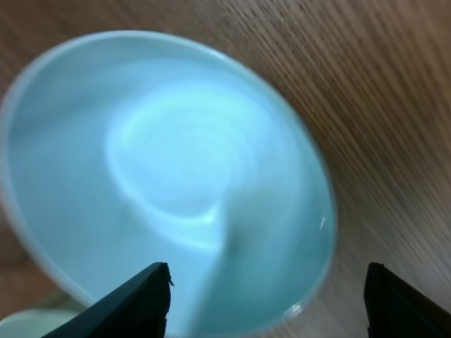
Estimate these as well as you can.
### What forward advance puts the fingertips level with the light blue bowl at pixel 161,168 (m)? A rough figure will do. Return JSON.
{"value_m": 0.07}

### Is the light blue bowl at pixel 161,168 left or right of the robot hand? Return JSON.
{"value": "left"}

